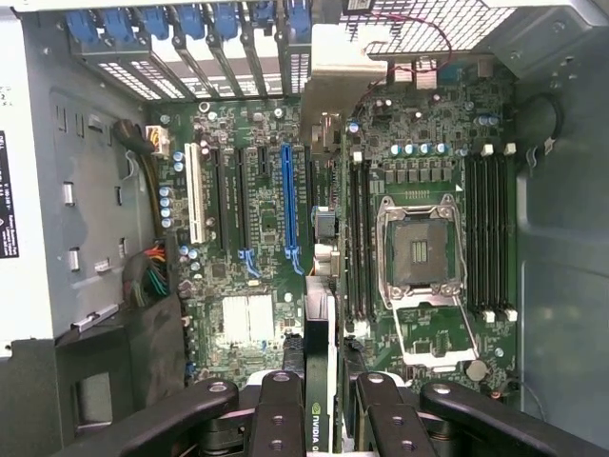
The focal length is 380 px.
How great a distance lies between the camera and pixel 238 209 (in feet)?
1.098

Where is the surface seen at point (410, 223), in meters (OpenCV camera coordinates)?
(0.096, -0.009, 0.338)

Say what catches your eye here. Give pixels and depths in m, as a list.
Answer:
- empty CPU socket (419, 252): 0.339 m
- gpu (320, 381): 0.127 m

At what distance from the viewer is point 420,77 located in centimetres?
30.2

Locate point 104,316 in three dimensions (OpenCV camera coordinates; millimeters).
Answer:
(-128, 54, 239)

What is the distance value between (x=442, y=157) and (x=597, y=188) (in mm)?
118

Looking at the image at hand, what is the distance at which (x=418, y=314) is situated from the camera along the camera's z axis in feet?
1.134

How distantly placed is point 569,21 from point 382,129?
5.87 inches

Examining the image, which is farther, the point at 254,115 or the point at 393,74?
the point at 254,115

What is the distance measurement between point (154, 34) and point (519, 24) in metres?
0.229

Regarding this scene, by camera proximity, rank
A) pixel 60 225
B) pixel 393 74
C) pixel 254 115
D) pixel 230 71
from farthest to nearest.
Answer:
pixel 254 115
pixel 393 74
pixel 230 71
pixel 60 225

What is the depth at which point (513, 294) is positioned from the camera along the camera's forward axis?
1.129ft

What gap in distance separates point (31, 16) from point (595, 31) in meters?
0.305

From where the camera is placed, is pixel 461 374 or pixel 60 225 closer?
pixel 60 225

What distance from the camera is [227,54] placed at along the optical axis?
0.235m

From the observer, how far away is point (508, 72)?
33.1 cm

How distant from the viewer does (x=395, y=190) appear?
0.336 m

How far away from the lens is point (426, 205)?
337 millimetres
